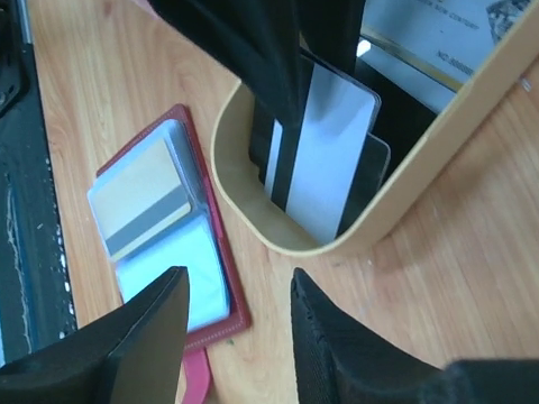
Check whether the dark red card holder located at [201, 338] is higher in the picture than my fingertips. no
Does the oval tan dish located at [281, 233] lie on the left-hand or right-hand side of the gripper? right
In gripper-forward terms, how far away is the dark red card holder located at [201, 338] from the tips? 5.4 centimeters
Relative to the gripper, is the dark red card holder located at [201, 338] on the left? yes
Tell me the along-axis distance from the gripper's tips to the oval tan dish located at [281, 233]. 6.8 centimeters
